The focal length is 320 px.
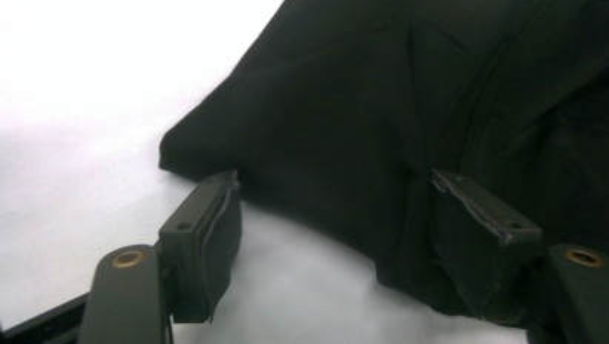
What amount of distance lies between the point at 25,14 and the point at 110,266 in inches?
5.71

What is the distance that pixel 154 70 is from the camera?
135 mm

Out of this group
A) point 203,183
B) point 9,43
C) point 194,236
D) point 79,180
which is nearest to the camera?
point 194,236

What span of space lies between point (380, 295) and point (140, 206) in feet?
0.273

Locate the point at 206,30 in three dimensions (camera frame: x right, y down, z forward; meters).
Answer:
(-0.045, -0.066, 0.149)

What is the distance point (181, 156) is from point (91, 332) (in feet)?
0.188

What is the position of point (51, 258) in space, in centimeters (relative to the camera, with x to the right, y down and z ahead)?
(-7.7, 2.6, 9.7)

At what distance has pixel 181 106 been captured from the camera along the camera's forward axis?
12.7 cm

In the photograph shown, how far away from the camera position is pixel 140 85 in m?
0.130

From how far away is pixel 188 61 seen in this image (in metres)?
0.139

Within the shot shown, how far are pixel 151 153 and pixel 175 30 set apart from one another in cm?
6.7

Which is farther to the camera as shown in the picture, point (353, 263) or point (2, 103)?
point (2, 103)

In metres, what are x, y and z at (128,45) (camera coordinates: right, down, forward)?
(-0.077, -0.055, 0.139)

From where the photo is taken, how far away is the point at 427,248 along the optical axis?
0.094 meters

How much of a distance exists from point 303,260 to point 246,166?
3.6 cm

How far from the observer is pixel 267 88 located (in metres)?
0.120

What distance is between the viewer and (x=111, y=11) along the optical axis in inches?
5.80

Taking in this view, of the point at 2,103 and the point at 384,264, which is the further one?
the point at 2,103

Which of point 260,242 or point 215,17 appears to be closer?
point 260,242

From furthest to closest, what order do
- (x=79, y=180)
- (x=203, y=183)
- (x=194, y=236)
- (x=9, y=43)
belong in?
1. (x=9, y=43)
2. (x=79, y=180)
3. (x=203, y=183)
4. (x=194, y=236)

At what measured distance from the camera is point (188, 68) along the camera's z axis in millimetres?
137

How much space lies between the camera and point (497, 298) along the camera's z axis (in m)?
0.069

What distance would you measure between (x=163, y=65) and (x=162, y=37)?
0.017 metres
